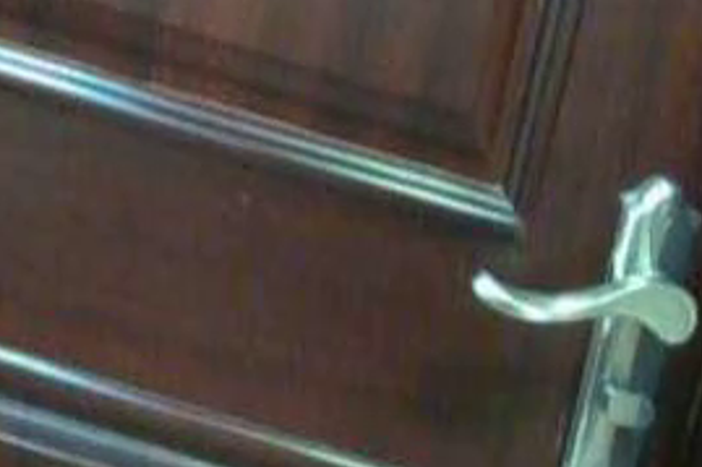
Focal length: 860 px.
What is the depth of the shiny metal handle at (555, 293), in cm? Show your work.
Real size ≈ 11.3 cm
Edge pixels: (473, 280), (695, 316)
Size in the image = √((695 - 473)² + (316 - 280)²) = 225 px
Distance = focal length · real size / size in the image = 860 · 11.3 / 225 = 43.2 cm
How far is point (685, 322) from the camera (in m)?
0.437
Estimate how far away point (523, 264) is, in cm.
48.5
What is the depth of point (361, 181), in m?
0.484
